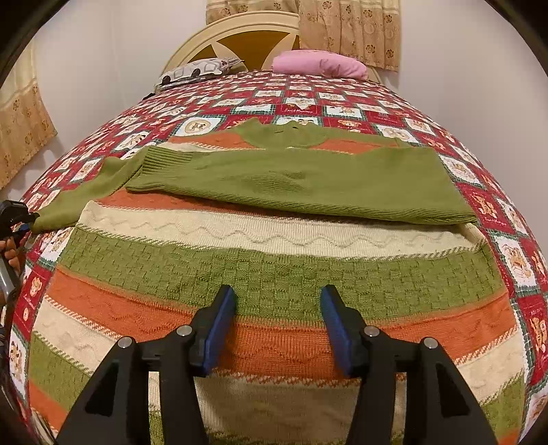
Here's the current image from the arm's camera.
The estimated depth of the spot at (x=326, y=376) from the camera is eight centimetres.
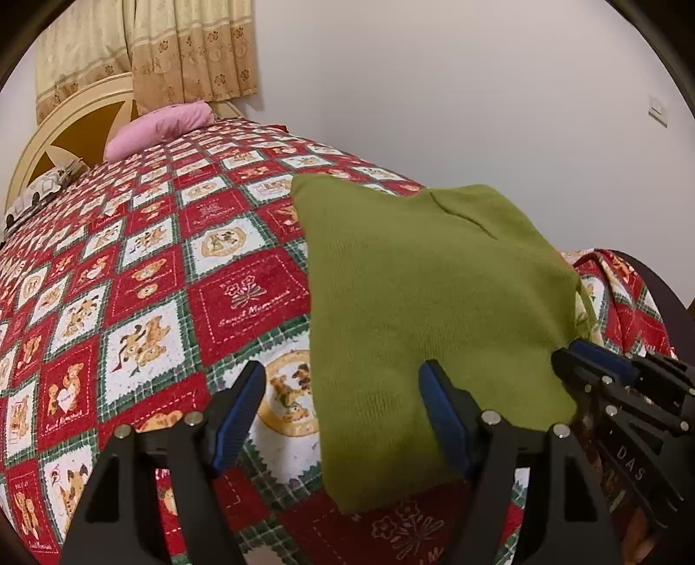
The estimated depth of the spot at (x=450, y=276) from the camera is fourteen centimetres.
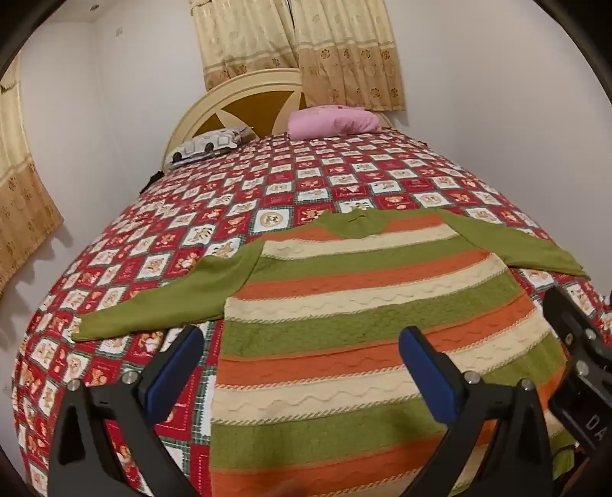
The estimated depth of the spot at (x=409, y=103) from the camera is one hundred forty centimetres.
